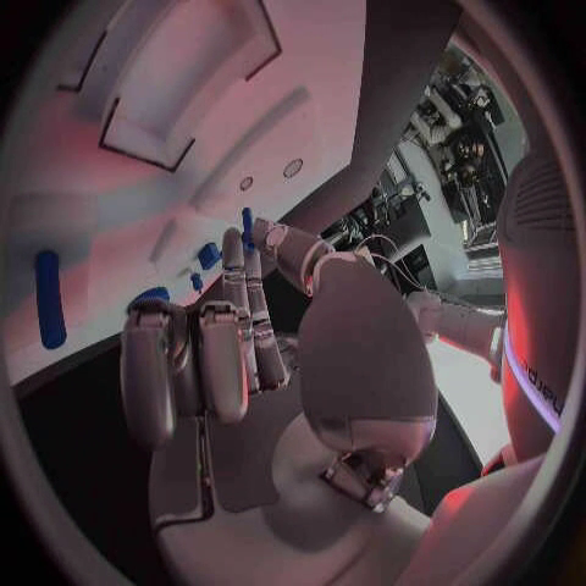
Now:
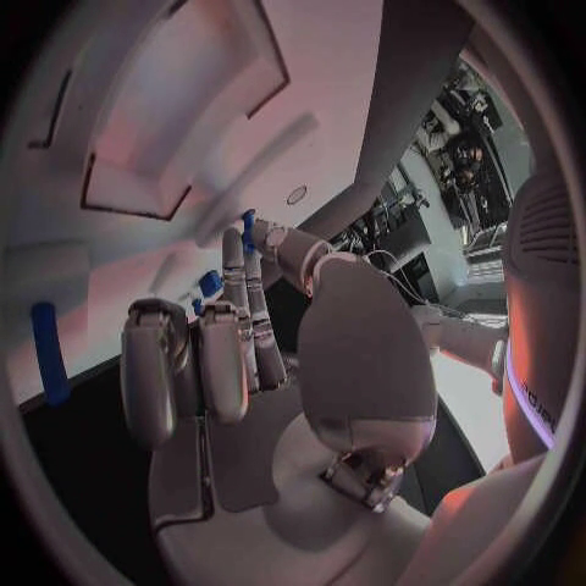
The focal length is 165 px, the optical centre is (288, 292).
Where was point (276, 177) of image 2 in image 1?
[273, 147]
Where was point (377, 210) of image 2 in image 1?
[377, 201]
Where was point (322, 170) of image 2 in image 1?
[318, 145]
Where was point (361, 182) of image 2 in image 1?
[358, 165]
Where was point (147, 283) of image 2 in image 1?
[147, 251]
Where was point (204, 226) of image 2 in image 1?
[204, 191]
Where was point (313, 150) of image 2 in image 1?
[307, 123]
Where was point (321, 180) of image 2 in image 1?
[317, 155]
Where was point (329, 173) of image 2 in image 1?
[324, 150]
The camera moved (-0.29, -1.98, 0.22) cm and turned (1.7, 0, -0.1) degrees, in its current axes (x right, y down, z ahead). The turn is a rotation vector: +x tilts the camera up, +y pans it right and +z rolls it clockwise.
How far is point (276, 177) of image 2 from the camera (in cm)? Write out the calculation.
In image 1: (273, 147)
Lens distortion: too large to triangulate
Estimated depth ≈ 11.0 cm
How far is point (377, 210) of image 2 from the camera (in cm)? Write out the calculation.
In image 1: (377, 201)
Lens distortion: too large to triangulate
Estimated depth ≈ 116.6 cm
